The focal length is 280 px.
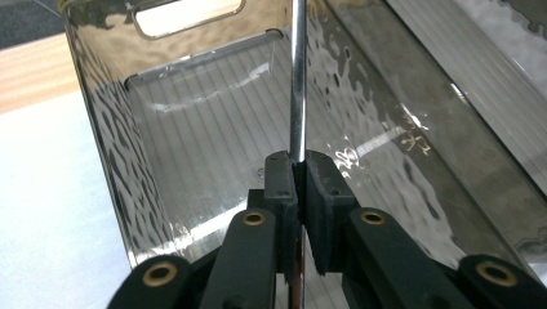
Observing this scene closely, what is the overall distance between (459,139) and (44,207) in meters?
0.275

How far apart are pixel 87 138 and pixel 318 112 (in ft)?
0.600

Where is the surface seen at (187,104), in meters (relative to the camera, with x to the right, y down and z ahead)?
(-0.071, -0.041, 0.231)

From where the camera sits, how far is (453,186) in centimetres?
14.0

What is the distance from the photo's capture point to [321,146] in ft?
0.722

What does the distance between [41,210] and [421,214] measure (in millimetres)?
252

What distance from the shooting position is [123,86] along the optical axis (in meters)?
0.234

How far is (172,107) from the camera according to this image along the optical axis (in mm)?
229

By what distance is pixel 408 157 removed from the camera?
0.537ft

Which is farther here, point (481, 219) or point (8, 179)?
point (8, 179)

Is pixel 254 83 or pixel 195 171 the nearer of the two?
pixel 195 171

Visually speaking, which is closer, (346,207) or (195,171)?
(346,207)

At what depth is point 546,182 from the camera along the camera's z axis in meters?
0.215

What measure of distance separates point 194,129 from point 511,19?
29.4cm

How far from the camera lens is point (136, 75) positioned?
0.787 feet

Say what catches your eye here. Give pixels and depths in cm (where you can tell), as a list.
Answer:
- thin metal rod [297,77]
- ribbed floor [213,140]: 21.9 cm

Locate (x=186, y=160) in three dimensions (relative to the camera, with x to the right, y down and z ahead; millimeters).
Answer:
(-66, 4, 212)

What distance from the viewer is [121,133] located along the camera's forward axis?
0.570 feet
